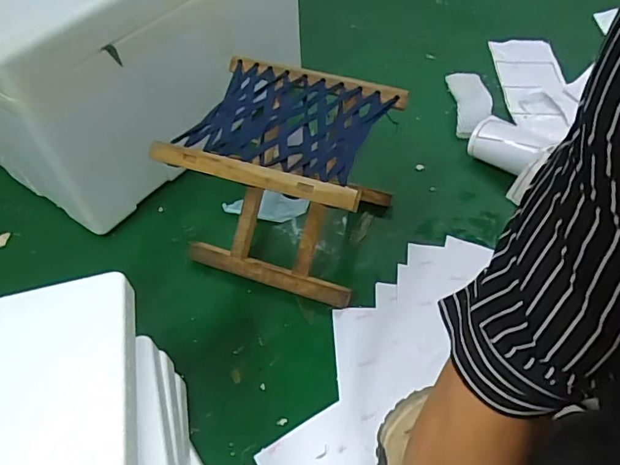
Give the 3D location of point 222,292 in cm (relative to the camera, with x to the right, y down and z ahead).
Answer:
(-14.0, 9.5, 75.7)

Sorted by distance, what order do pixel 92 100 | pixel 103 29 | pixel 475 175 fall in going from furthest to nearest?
1. pixel 475 175
2. pixel 92 100
3. pixel 103 29

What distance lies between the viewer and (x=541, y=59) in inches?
44.80

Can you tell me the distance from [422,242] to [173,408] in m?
0.47

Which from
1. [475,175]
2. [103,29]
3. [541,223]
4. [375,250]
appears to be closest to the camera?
[541,223]

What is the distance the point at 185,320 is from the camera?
28.96 inches

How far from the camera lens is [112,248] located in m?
0.82

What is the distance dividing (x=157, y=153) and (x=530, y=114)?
78.0cm

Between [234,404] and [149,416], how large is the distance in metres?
0.16

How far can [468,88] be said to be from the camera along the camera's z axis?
1.03 metres

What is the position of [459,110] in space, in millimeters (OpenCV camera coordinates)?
(306, -251, 976)

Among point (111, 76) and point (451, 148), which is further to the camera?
point (451, 148)

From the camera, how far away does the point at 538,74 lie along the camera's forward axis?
1081 millimetres

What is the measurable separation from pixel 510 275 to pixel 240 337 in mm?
513

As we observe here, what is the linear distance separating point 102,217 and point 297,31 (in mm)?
638

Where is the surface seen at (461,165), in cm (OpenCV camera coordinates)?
(29.7, -13.1, 93.0)

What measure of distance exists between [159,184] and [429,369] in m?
0.57

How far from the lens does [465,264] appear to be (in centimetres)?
77.2

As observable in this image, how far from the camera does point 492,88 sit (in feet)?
3.52

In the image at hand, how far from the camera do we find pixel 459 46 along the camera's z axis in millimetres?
1239

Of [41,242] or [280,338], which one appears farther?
[41,242]

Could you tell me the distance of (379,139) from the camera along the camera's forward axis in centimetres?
94.1

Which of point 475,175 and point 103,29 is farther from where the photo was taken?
point 475,175
